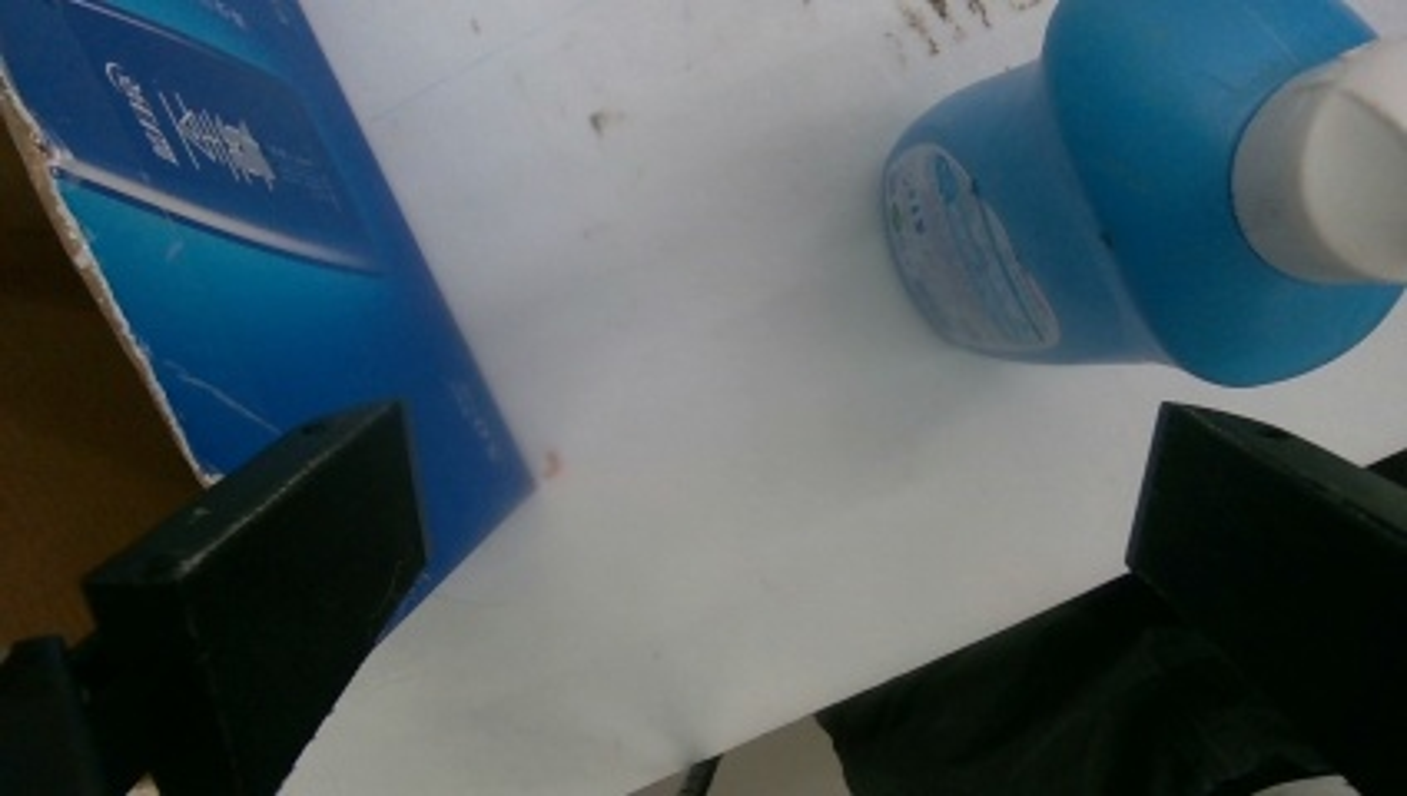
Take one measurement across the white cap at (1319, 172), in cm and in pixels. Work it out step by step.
True span ~ 2.9 cm
Edge pixels: (1319, 67), (1319, 280)
Span in the image = 280 - 67 = 213 px
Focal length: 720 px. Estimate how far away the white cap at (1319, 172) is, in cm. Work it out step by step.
Distance from the camera = focal length * true span / span in the image = 720 * 2.9 / 213 = 9.8 cm
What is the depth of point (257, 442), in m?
0.148
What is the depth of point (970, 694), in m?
0.434
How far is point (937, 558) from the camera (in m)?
0.297
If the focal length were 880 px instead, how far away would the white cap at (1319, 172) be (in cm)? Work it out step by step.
Distance from the camera = focal length * true span / span in the image = 880 * 2.9 / 213 = 12.0 cm
